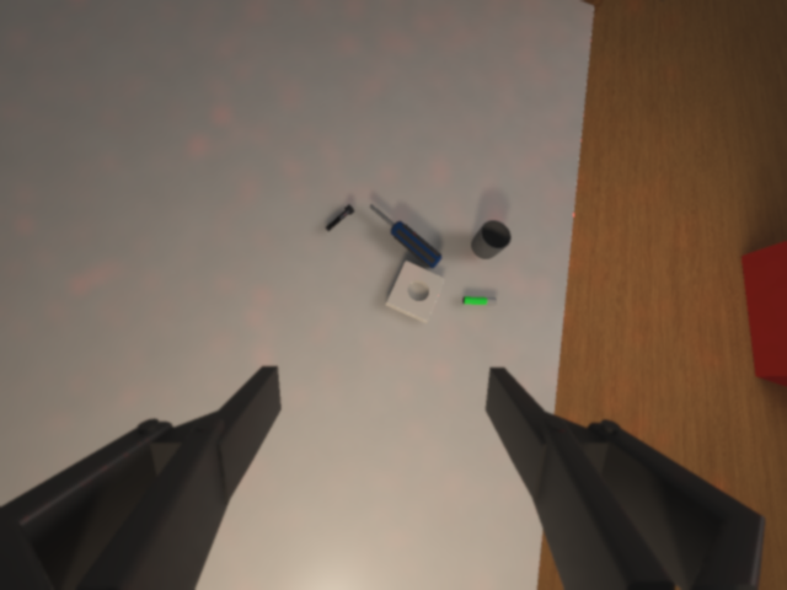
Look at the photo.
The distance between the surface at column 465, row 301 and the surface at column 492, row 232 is 11.3 cm.
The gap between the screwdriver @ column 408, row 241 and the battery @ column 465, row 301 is 5.4 cm.
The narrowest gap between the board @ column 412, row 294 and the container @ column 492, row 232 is 6.4 cm.
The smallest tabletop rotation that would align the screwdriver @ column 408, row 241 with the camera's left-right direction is 41 degrees.
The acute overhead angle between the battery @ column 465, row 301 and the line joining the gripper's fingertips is 0 degrees.
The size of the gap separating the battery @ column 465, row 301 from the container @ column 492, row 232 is 5.7 cm.
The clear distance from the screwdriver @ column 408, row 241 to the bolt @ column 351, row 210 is 2.0 cm.
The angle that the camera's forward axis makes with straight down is 19 degrees.
